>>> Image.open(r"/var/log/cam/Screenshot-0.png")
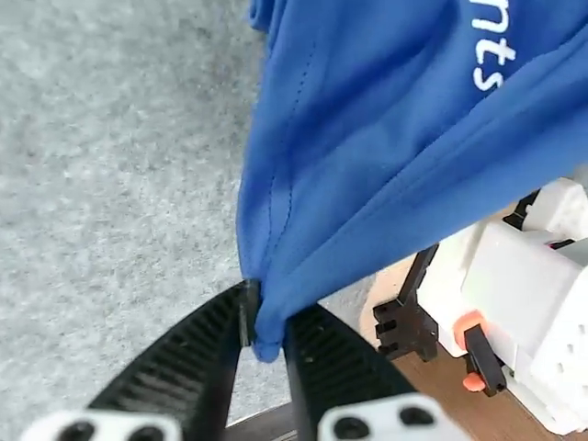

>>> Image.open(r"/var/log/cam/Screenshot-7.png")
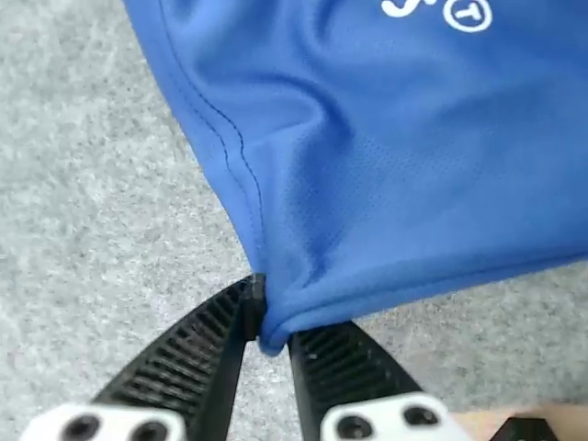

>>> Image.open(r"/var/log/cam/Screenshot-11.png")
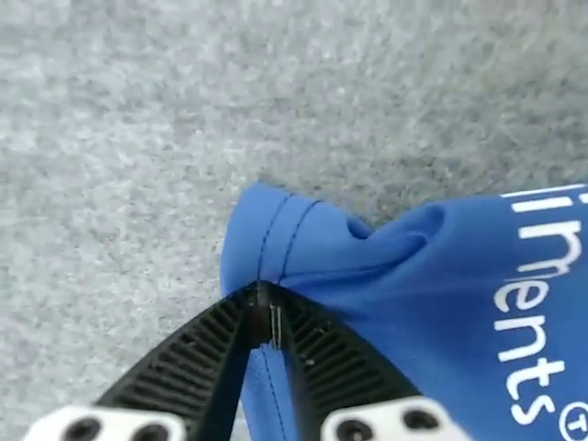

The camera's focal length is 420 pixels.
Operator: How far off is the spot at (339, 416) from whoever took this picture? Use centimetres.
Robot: 7.5 centimetres.
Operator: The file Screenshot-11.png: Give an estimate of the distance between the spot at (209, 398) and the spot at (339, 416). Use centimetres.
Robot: 2.6 centimetres.
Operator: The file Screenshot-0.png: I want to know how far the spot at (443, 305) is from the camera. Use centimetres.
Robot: 22.9 centimetres.
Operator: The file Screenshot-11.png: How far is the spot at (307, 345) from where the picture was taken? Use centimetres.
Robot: 10.0 centimetres.
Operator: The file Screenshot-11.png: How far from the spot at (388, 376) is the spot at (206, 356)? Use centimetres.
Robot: 4.0 centimetres.
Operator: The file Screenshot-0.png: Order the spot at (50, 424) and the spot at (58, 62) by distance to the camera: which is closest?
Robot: The spot at (50, 424).
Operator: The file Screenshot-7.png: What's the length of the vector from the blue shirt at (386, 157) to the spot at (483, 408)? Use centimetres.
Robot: 11.2 centimetres.
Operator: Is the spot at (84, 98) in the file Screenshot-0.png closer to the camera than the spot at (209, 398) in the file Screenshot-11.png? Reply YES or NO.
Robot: NO.
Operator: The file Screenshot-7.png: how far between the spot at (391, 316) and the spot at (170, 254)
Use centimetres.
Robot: 9.0 centimetres.
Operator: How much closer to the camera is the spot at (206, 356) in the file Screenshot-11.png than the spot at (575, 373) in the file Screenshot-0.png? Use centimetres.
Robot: 6.2 centimetres.
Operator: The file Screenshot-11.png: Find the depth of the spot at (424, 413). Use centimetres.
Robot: 7.6 centimetres.
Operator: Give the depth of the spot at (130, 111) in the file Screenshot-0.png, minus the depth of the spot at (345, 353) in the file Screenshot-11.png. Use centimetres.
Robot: 5.2 centimetres.
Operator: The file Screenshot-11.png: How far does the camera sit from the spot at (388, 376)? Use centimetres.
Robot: 9.0 centimetres.
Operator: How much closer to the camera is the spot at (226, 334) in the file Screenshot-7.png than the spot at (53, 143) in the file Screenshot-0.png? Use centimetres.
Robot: 4.6 centimetres.
